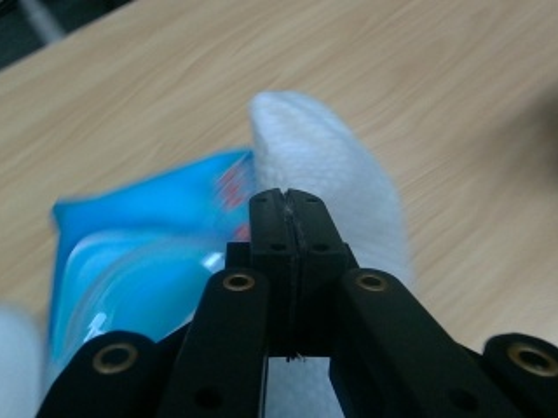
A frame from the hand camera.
From the viewpoint of this photo, the spot at pixel (61, 49) is thirteen inches away.
The camera is separated from the blue wipe pack at pixel (140, 262) by six inches.
The blue wipe pack at pixel (140, 262) and the spot at pixel (485, 147) sit about nine inches from each other.
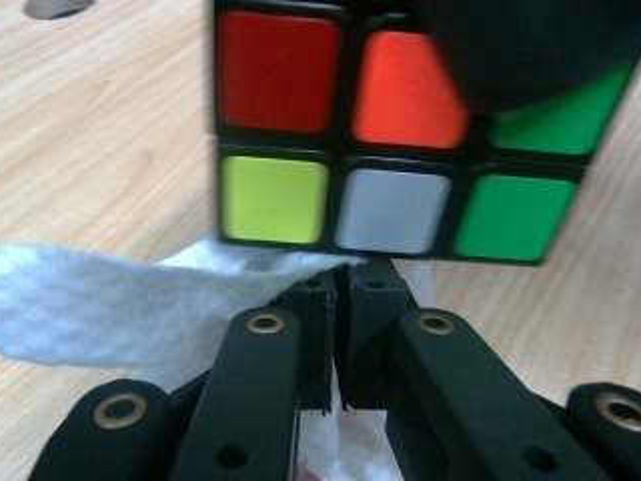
From the viewpoint of this photo, the puzzle cube at pixel (391, 151) is four inches away.
The camera is separated from the spot at pixel (117, 111) by eight inches.
The spot at pixel (117, 111) and the puzzle cube at pixel (391, 151) sit about seven inches from each other.
